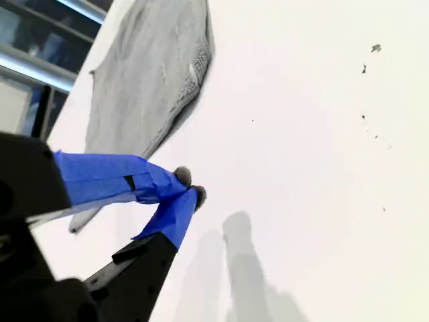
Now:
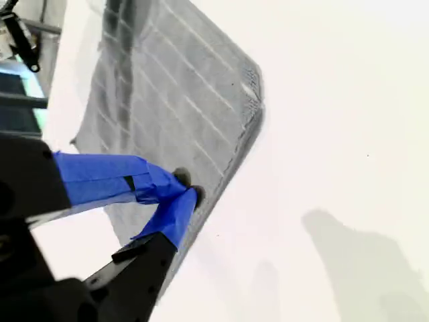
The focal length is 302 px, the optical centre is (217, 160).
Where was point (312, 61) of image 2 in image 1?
[247, 17]
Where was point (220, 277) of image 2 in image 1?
[116, 211]
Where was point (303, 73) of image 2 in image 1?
[237, 28]
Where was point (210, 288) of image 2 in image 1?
[106, 219]
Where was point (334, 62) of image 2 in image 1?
[260, 20]
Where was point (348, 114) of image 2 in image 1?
[249, 72]
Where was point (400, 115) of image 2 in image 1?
[280, 78]
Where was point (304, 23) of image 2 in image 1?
out of view
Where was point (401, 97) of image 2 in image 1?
[288, 60]
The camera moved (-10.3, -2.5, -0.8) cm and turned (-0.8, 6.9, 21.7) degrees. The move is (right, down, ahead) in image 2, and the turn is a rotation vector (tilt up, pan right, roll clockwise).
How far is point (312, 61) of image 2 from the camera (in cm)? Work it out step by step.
In image 1: (247, 17)
Lens distortion: small
Without the rotation = (247, 17) rotated by (0.8, -6.9, -21.7) degrees = (155, 17)
Disparity in x = 155 - 312 = -157 px
Pixels from centre = 155 - 217 = -62 px
Depth = (focal length · move right - pixels from centre · move ahead) / disparity = (302 · (-10.3) - (-62) · (-0.8)) / (-157) = (-3110.6 - 49.6) / (-157) = -3160.2 / (-157) = 20.1 cm
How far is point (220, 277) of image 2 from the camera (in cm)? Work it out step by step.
In image 1: (116, 211)
Lens distortion: small
Without the rotation = (116, 211) rotated by (0.8, -6.9, -21.7) degrees = (102, 251)
Disparity in x = 102 - 220 = -118 px
Pixels from centre = 102 - 217 = -115 px
Depth = (focal length · move right - pixels from centre · move ahead) / disparity = (302 · (-10.3) - (-115) · (-0.8)) / (-118) = (-3110.6 - 92) / (-118) = -3202.6 / (-118) = 27.1 cm
